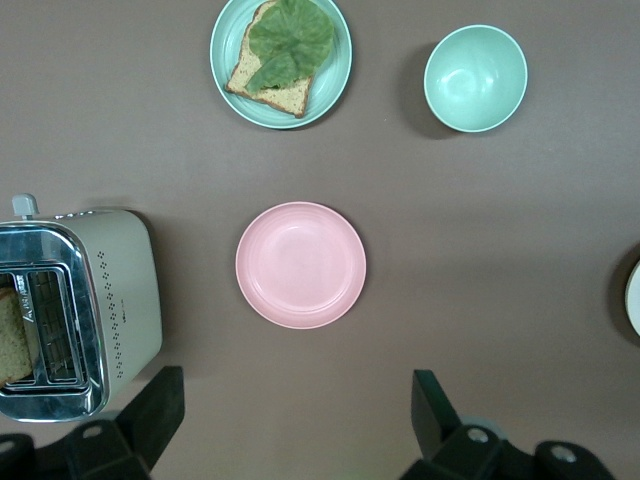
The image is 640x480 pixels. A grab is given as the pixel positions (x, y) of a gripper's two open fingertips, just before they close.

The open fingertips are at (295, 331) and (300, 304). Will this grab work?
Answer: Yes

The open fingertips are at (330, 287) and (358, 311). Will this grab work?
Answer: Yes

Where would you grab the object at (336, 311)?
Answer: [[230, 276], [265, 270]]

